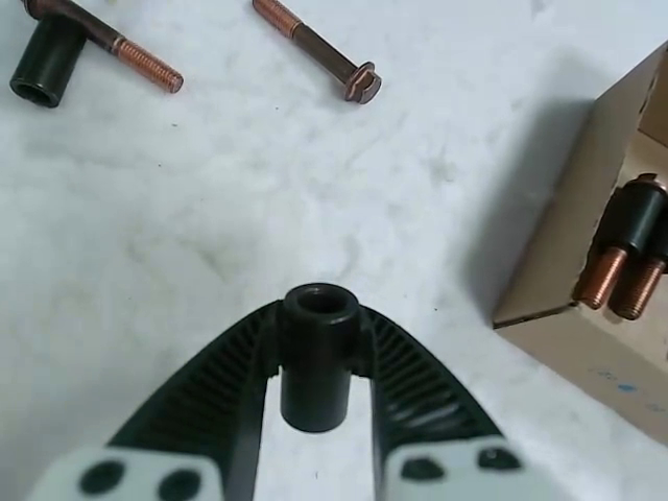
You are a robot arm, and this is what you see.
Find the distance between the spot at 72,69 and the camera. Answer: 19.3 centimeters
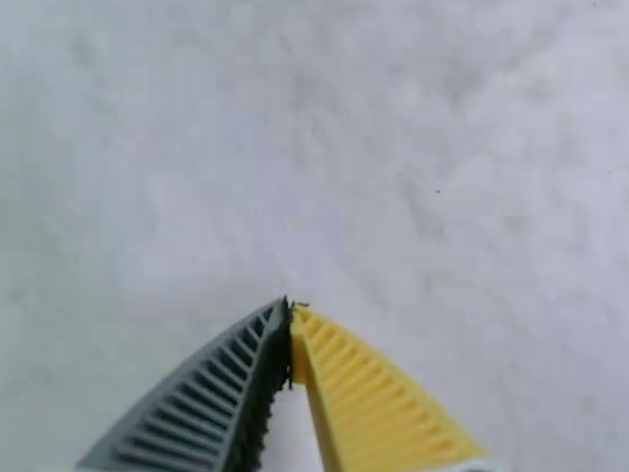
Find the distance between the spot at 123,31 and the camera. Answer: 15.4 centimeters
